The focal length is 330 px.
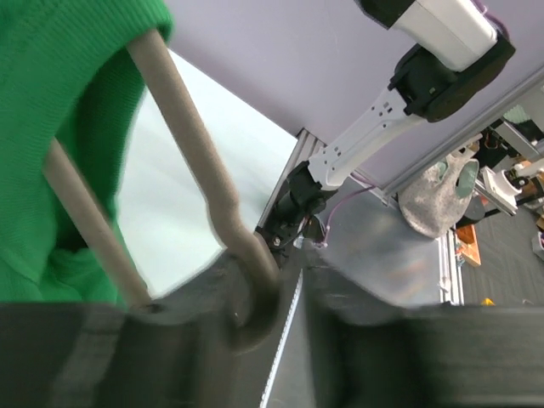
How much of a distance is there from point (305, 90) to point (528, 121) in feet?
1.873

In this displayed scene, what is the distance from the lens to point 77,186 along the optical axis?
12.1cm

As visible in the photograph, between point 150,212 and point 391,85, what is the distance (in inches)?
16.90

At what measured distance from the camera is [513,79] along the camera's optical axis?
2.231 ft

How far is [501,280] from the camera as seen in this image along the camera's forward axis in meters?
2.688

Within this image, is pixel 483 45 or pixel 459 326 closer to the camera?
pixel 459 326

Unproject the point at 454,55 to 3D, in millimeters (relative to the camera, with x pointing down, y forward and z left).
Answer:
(-170, 370, -202)

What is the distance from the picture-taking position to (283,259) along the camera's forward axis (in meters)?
0.650

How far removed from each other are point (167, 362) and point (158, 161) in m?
0.621

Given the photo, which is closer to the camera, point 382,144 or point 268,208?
point 382,144

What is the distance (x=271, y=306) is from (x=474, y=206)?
1779mm

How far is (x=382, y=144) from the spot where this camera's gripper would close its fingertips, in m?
0.413

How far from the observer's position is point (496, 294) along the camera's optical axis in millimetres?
2542

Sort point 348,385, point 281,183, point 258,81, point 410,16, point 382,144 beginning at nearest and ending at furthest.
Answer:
1. point 348,385
2. point 410,16
3. point 382,144
4. point 281,183
5. point 258,81

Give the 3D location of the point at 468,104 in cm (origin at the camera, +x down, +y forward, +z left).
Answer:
(-22.9, 73.5, -43.3)

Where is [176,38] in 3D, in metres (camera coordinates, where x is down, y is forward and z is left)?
(-0.427, 0.838, 0.251)

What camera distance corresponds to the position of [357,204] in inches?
34.24

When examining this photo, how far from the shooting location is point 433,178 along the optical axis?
85.9 centimetres

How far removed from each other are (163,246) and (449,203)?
2.372ft

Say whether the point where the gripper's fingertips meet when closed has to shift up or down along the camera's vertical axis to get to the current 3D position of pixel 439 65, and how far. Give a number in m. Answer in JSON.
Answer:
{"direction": "up", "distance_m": 0.196}

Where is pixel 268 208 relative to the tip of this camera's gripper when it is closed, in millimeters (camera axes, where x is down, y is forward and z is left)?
(-13, 554, 12)

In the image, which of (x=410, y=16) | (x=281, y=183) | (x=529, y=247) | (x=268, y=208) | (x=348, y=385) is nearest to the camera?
(x=348, y=385)

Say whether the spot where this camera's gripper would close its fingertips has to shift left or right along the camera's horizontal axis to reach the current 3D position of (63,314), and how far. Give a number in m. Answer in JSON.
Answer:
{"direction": "left", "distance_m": 0.021}

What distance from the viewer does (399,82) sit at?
1.514 feet

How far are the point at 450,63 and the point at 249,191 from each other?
0.436 m

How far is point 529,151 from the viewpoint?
0.845 m

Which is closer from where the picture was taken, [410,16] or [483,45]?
[410,16]
